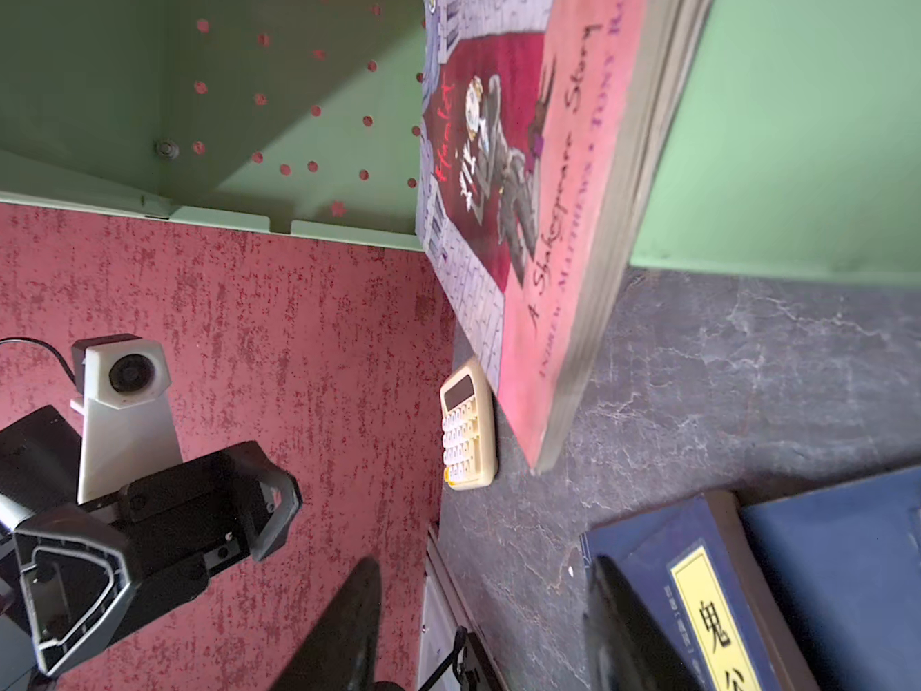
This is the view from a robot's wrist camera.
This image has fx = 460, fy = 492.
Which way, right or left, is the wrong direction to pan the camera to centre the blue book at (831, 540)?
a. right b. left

b

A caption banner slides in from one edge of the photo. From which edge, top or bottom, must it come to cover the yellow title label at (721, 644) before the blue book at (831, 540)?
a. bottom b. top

a

